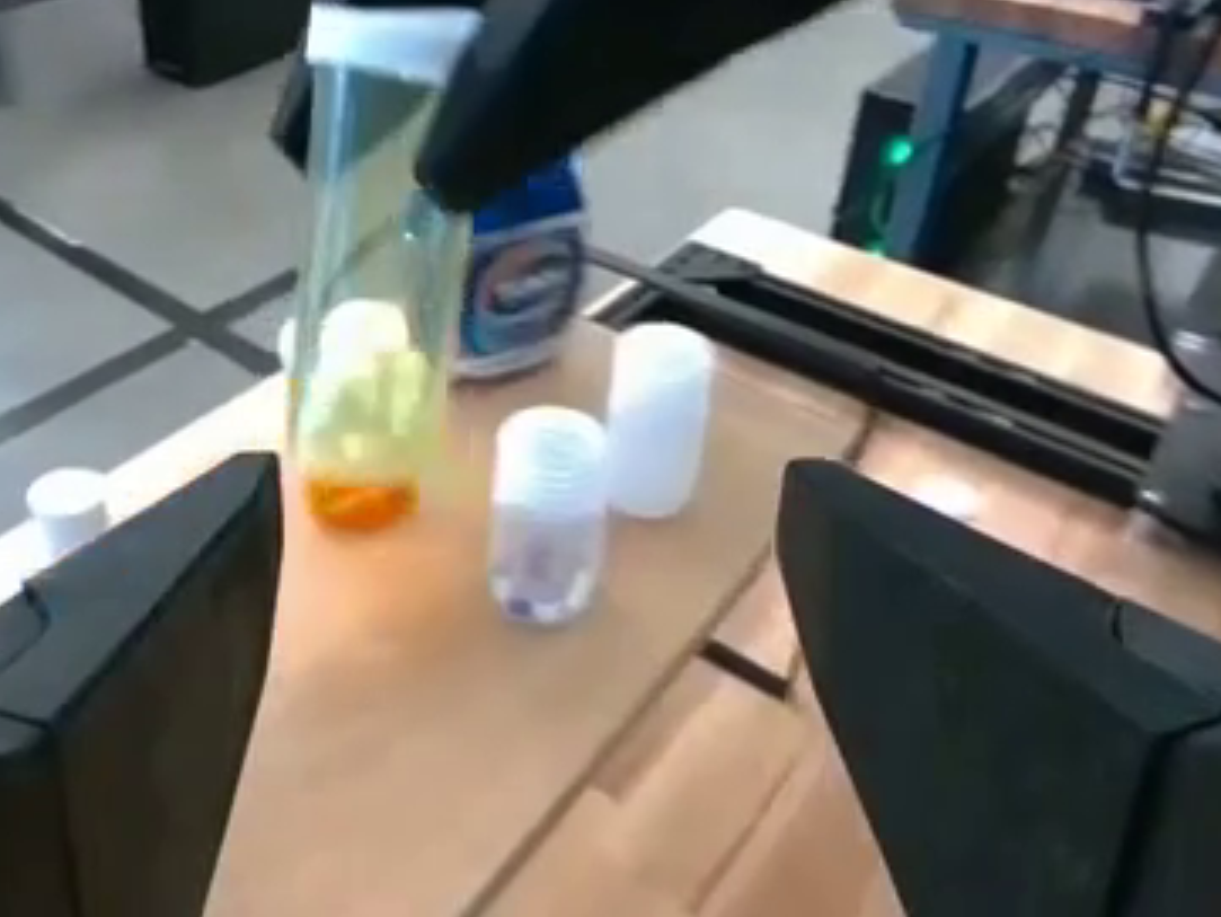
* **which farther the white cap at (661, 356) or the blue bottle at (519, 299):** the blue bottle
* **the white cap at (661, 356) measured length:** 6.5 cm
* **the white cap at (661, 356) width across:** 3.1 cm
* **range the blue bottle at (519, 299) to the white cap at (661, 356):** 8.2 cm
